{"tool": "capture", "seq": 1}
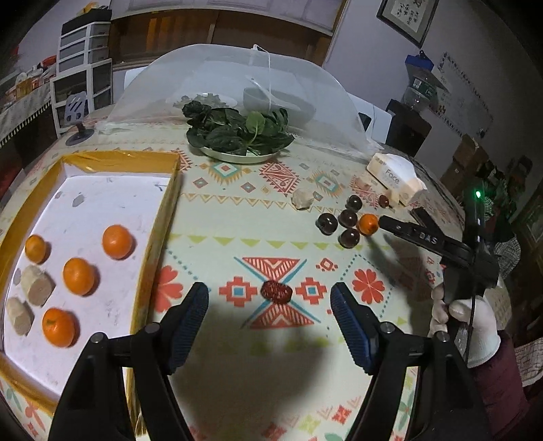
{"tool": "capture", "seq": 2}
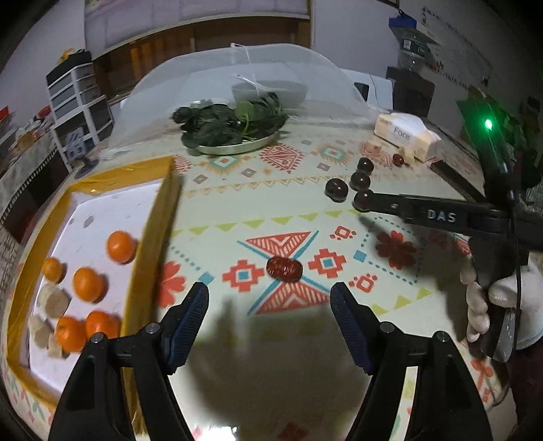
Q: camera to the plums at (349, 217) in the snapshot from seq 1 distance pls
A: about 28.9 cm
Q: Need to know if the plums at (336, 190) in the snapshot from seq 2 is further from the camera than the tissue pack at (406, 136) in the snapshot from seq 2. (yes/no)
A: no
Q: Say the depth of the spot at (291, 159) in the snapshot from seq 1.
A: about 39.5 cm
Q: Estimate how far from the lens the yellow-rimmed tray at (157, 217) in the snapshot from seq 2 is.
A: about 18.7 cm
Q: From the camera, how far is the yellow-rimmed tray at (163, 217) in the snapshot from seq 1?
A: about 19.2 cm
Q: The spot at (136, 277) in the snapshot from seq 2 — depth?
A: about 13.5 cm
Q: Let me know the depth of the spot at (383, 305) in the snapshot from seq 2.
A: about 15.9 cm
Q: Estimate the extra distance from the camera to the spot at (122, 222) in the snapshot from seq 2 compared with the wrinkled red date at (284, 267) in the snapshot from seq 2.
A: about 5.6 cm
